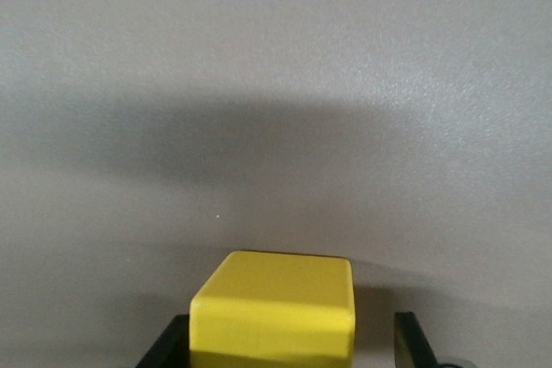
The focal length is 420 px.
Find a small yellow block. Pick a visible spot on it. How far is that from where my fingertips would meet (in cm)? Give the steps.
Where the fingertips would meet: pixel (295, 331), depth ≈ 16.4 cm
Small yellow block: pixel (271, 321), depth ≈ 12.4 cm
Ahead = object depth - fingertip depth = 12.4 - 16.4 = -4.0 cm
Right of the fingertips ≈ -0.5 cm
Down from the fingertips ≈ -1.8 cm
Distance = √(ahead² + right² + down²) = √((-4.0)² + (-0.5)² + (-1.8)²) = 4.4 cm
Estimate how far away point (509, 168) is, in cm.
16.2
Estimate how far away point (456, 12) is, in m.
0.155
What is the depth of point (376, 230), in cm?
16.7
